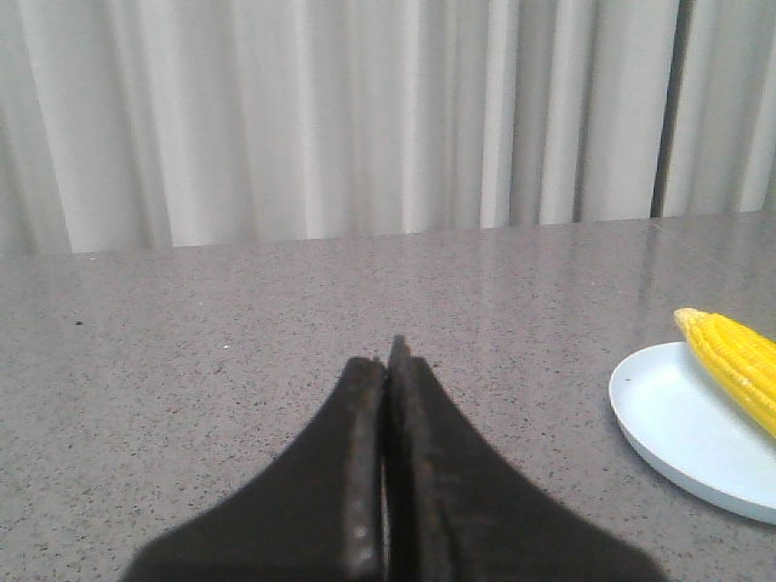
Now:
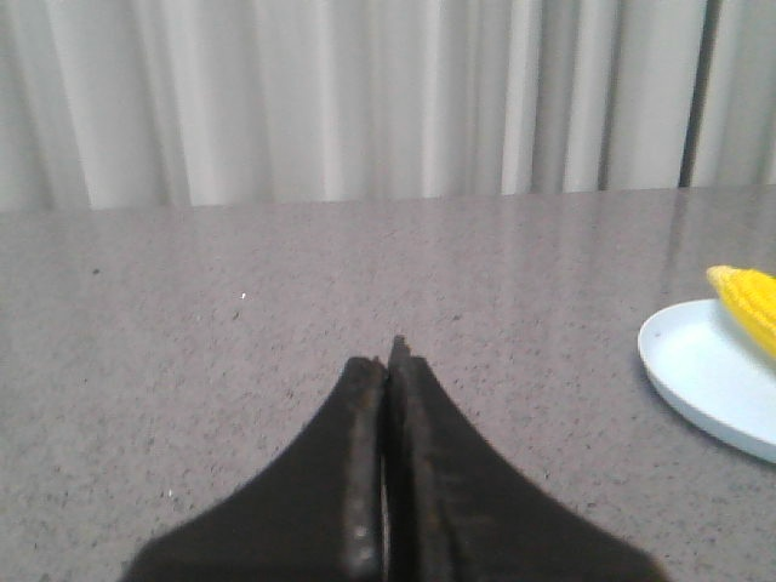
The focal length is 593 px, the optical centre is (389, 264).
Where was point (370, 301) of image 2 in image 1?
[351, 349]
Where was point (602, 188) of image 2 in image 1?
[576, 220]
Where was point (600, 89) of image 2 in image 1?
[571, 124]
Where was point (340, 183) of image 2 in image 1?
[320, 221]
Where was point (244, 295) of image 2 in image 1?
[227, 345]
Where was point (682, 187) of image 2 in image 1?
[653, 217]
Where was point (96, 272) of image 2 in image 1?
[78, 324]
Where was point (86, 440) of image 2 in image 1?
[73, 511]
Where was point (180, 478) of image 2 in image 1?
hidden
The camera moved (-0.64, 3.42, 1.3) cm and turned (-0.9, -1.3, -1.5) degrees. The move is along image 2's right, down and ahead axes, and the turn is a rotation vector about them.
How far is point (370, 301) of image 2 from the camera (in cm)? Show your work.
Same point in image 1: (351, 349)
Lens distortion: small
With the camera's turn undone = (351, 349) rotated by (0.9, 1.3, 1.5) degrees = (362, 339)
Parallax in y = 339 - 301 = 38 px
Pixels from centre = 339 - 264 = 75 px
Depth = (focal length × move down - pixels from centre × move ahead) / parallax = (593 × 3.42 - 75 × 1.3) / 38 = (2028.06 - 97.5) / 38 = 1930.56 / 38 = 50.8 cm
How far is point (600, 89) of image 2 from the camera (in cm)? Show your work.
Same point in image 1: (571, 124)
Lens distortion: small
With the camera's turn undone = (571, 124) rotated by (0.9, 1.3, 1.5) degrees = (590, 118)
Parallax in y = 118 - 89 = 29 px
Pixels from centre = 118 - 264 = -146 px
Depth = (focal length × move down - pixels from centre × move ahead) / parallax = (593 × 3.42 - (-146) × 1.3) / 29 = (2028.06 - (-189.8)) / 29 = 2217.86 / 29 = 76.5 cm
